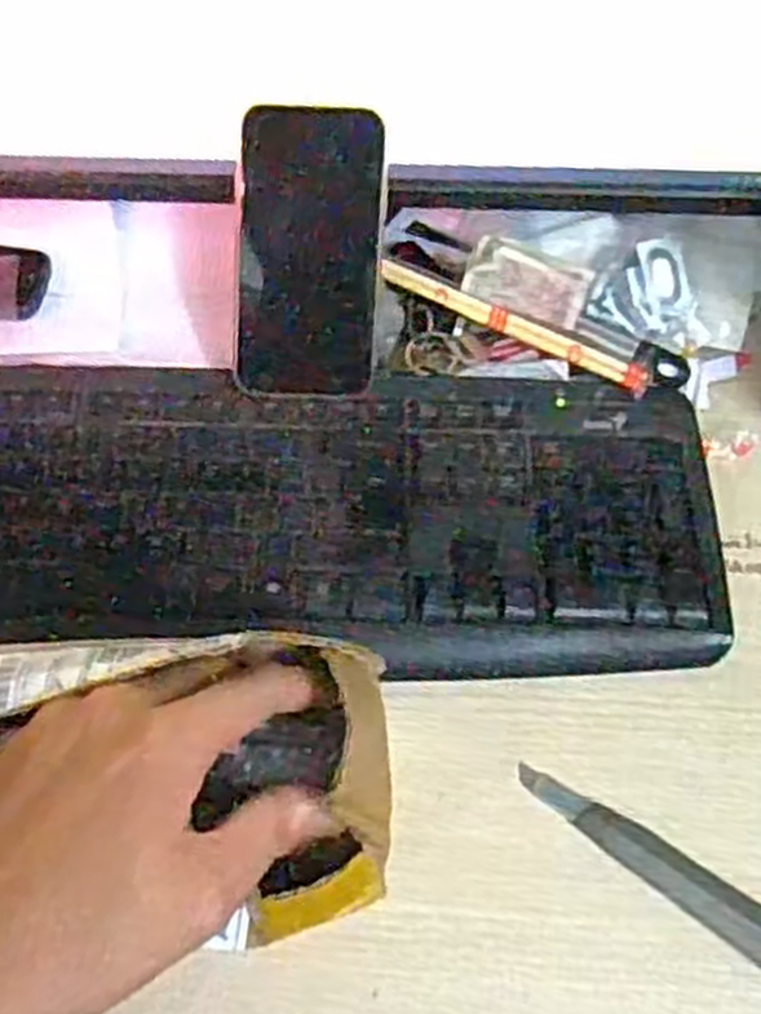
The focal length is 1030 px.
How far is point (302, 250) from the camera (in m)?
0.517
